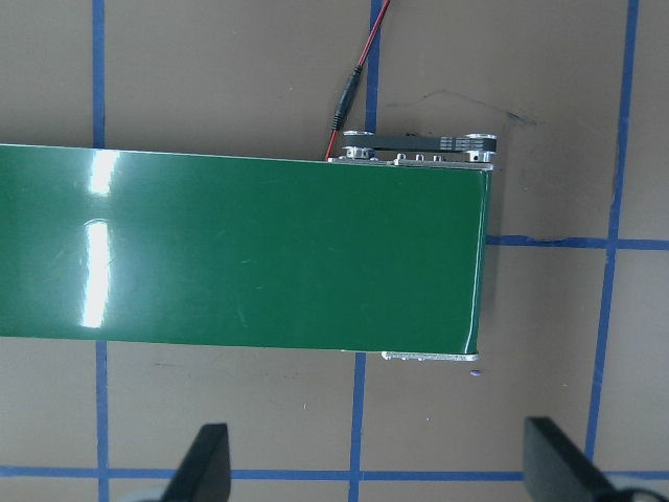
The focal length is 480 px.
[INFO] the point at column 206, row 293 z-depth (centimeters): 38
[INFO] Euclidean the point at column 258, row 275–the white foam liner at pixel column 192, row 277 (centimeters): White foam liner not found.
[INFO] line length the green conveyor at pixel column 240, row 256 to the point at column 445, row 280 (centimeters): 17
